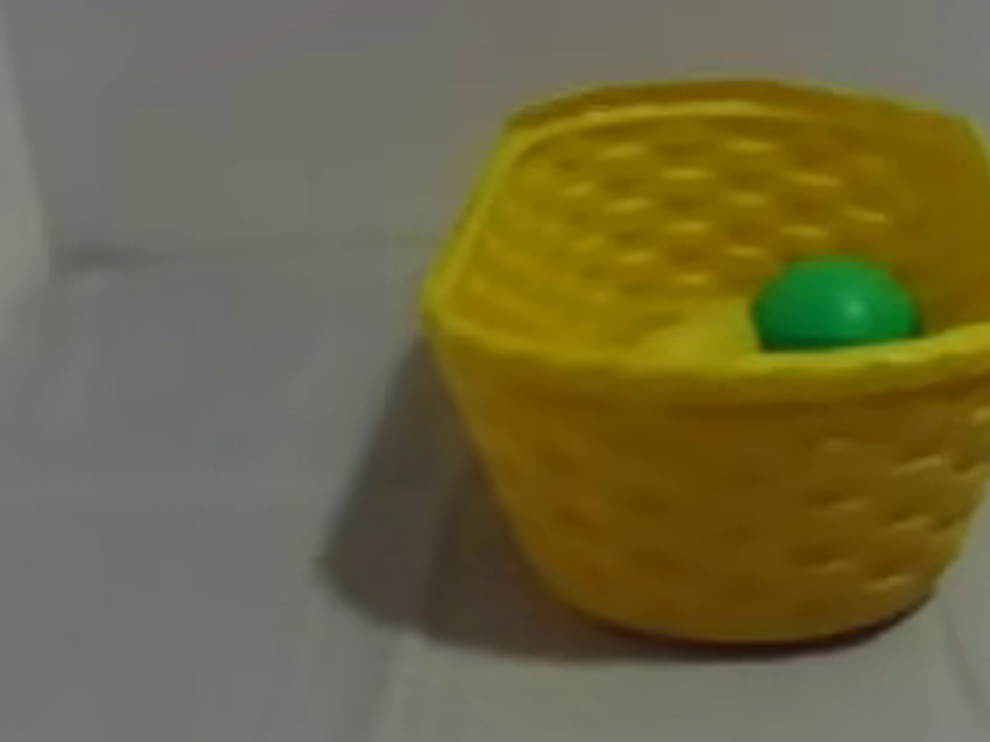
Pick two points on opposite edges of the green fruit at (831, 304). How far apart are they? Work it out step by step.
Actual span ≈ 5.9 cm
Opposite edges: (753, 304), (914, 304)
Span in pixels = 914 - 753 = 161 px
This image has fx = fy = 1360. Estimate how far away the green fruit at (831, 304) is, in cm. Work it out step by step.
Distance = focal length * actual span / span in pixels = 1360 * 5.9 / 161 = 49.8 cm
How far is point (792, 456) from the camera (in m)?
0.373
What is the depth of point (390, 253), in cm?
66.5
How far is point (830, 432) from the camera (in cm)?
36.8
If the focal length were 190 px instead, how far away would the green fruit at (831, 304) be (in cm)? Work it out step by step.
Distance = focal length * actual span / span in pixels = 190 * 5.9 / 161 = 7.0 cm
